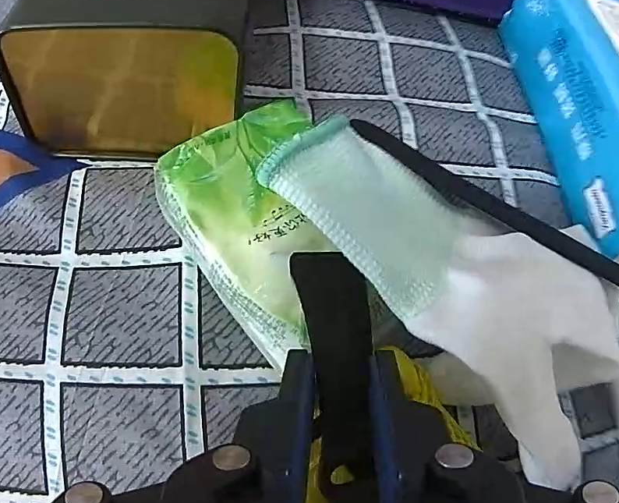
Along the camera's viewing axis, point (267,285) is 12.8 cm out.
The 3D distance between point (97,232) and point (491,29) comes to 23.8 cm.
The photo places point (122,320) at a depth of 13.8 cm.
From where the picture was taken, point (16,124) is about 16.1 cm away.
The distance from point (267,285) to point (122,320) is 4.8 cm.
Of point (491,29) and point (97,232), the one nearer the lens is point (97,232).
